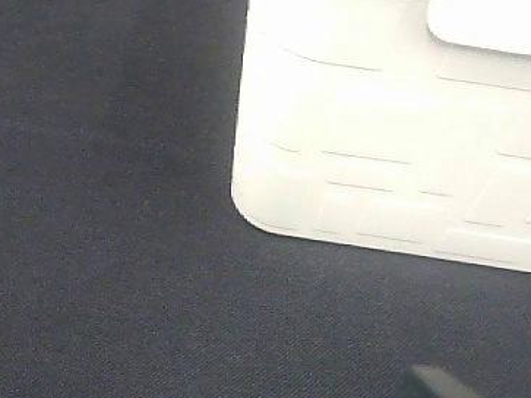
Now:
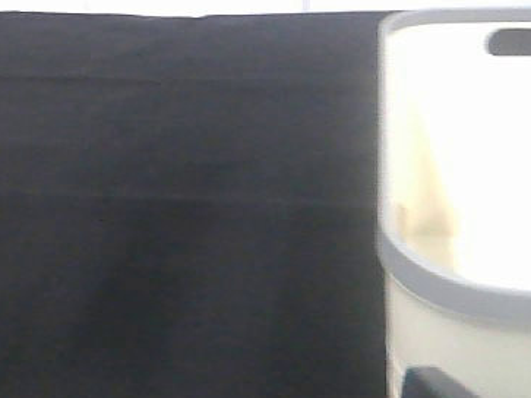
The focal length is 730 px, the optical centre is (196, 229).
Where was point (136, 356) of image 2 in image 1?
out of view
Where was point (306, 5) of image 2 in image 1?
out of view
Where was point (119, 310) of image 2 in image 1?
out of view
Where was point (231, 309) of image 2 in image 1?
[87, 15]
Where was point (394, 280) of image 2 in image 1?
out of view
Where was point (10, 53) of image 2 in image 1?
out of view
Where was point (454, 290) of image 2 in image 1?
out of view
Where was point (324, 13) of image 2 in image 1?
out of view
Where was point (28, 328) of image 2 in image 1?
out of view
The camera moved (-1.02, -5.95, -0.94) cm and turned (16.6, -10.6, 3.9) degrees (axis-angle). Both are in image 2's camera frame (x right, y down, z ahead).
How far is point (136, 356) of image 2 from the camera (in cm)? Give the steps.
In image 1: out of view, so can't triangulate
Depth ≈ 57.9 cm
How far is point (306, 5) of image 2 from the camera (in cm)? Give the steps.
In image 1: out of view, so can't triangulate
Depth ≈ 128.6 cm
